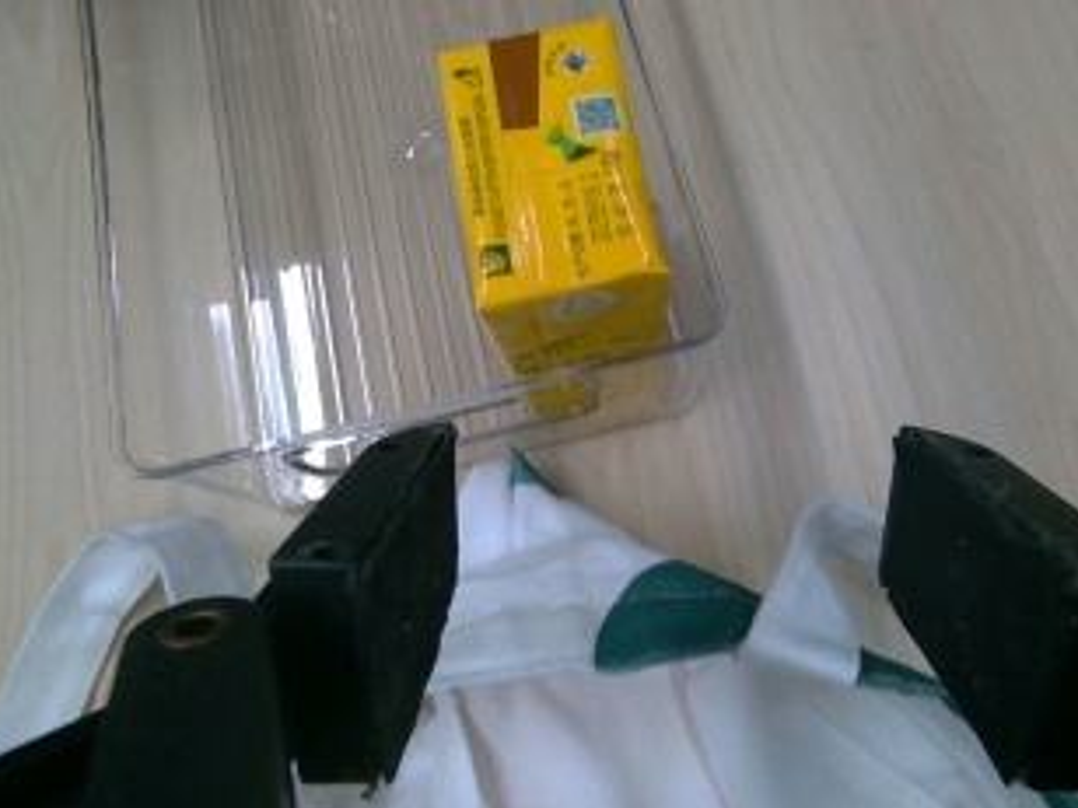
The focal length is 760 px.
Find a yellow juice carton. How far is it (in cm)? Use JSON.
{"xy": [568, 271], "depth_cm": 15.3}
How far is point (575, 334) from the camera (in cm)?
17.4
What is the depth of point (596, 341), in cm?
18.0
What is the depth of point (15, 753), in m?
0.058
